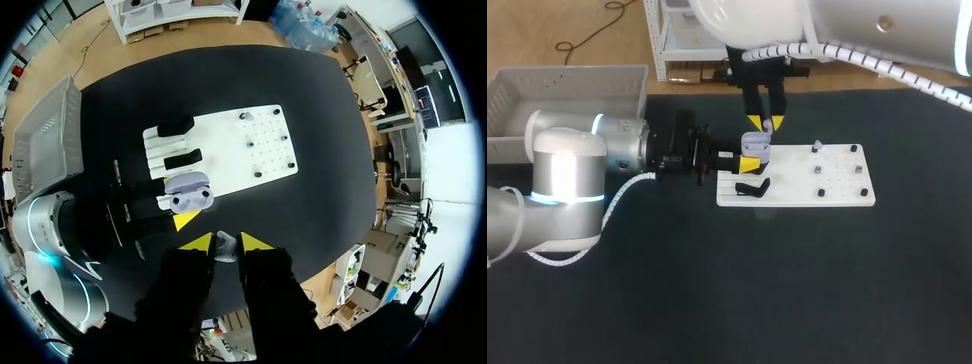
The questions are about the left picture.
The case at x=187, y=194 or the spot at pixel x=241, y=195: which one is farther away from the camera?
The spot at pixel x=241, y=195 sits farther back.
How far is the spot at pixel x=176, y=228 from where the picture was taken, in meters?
It's 0.172 m away.
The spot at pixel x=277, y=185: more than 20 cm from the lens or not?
Yes
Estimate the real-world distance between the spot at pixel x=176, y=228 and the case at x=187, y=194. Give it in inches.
Straight line: 1.8 in.
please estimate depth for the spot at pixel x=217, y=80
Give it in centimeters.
The camera is 30.0 cm from the spot at pixel x=217, y=80.
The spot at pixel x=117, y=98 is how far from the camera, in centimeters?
Somewhere near 25.2 cm.
